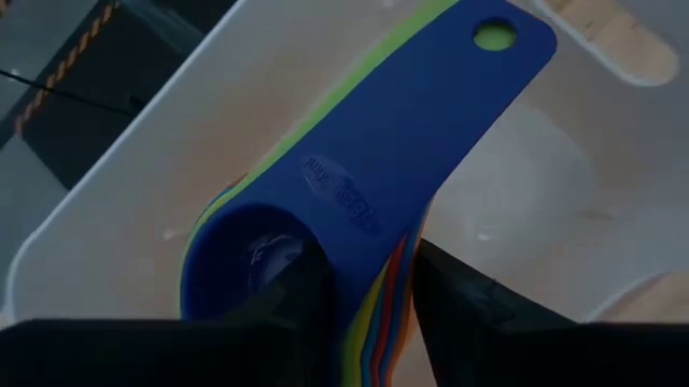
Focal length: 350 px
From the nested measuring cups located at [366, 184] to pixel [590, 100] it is 5.4 in.
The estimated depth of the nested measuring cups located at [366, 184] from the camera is 3.3 in.
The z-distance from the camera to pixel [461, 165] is 6.5 in.
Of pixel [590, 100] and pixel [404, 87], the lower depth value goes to pixel [404, 87].
